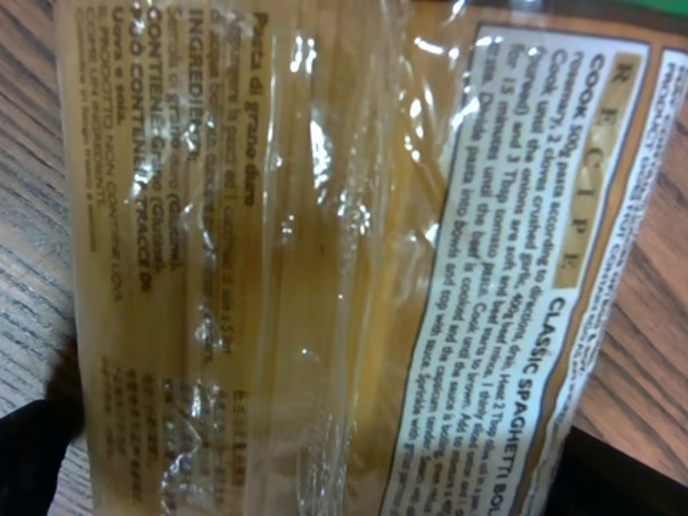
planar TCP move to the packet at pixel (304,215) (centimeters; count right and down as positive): (0.3, -5.0)
